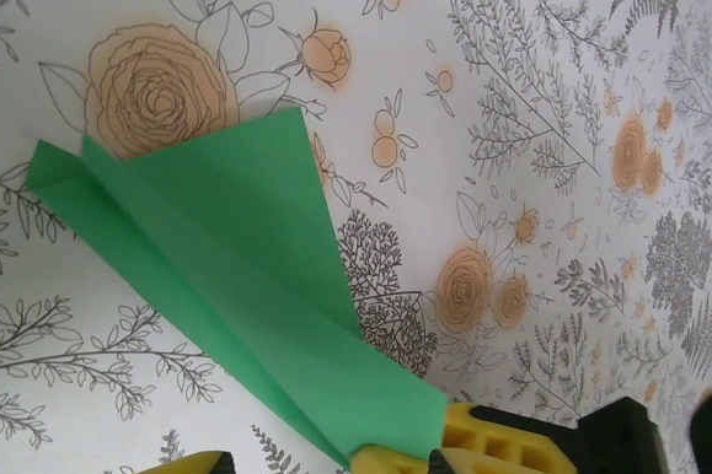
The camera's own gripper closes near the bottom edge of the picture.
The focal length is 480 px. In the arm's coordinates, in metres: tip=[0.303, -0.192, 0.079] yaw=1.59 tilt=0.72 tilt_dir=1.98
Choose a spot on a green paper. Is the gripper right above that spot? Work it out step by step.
Green paper: at (284, 337)
Spot straight below the gripper: (193, 379)
Gap right in the image ≈ 0.016 m
Gap up in the image ≈ 0.016 m
Image right, in the arm's axes = (cos(yaw), sin(yaw)) = (cos(1.59), sin(1.59)) = (-0.019, 1.000)
Image up, in the arm's axes = (-sin(yaw), cos(yaw)) = (-1.000, -0.019)
Move = gap right · image right + gap up · image up = 0.016 · (-0.019, 1.000) + 0.016 · (-1.000, -0.019) = (-0.016, 0.016) m
New position = tip + move = (0.303, -0.192) + (-0.016, 0.016) = (0.287, -0.176) m
Distance to move = √((-0.016)² + 0.016²) = 0.023 m
Lined up (within 0.02 m)? 0.023 ≥ 0.02, so no
